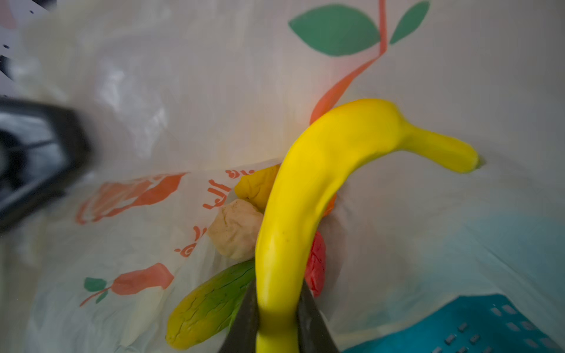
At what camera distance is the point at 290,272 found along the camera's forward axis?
0.079 metres

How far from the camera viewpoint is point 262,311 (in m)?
0.075

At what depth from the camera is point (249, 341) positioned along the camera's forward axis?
6.1 centimetres

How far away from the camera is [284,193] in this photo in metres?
0.078

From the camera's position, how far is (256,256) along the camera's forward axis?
8.2 centimetres

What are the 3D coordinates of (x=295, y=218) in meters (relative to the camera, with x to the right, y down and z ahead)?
(0.007, 0.016, 0.077)

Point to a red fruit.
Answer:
(316, 268)

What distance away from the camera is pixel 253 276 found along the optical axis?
0.147 meters

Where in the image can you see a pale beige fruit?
(235, 229)

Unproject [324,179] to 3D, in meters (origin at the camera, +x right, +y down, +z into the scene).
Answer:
(0.018, 0.002, 0.077)

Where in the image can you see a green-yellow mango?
(210, 305)

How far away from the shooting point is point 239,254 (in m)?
0.199

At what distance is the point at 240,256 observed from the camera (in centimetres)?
19.9
